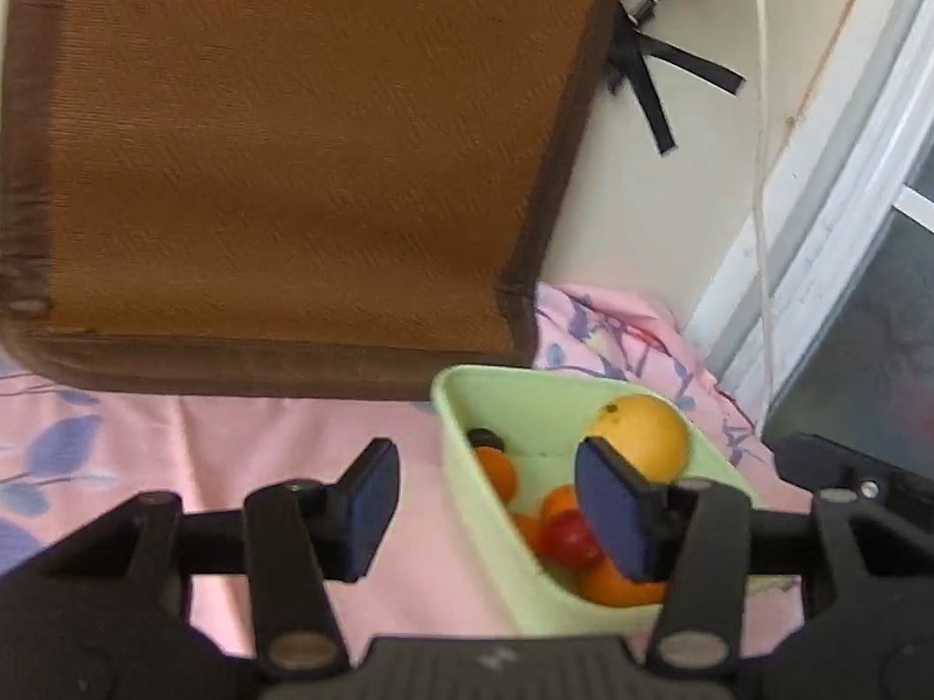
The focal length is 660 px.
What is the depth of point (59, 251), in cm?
33.9
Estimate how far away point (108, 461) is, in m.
0.261
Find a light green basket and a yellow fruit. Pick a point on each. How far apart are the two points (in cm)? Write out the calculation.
Light green basket: at (542, 411), depth ≈ 39.2 cm
Yellow fruit: at (640, 427), depth ≈ 36.7 cm
Gap across the image ≈ 5.5 cm
Depth gap = 39.2 - 36.7 = 2.5 cm
Straight-line distance = sqrt(gap across the image^2 + depth gap^2) = sqrt(5.5^2 + 2.5^2) = 6.0 cm
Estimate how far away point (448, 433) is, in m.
0.317
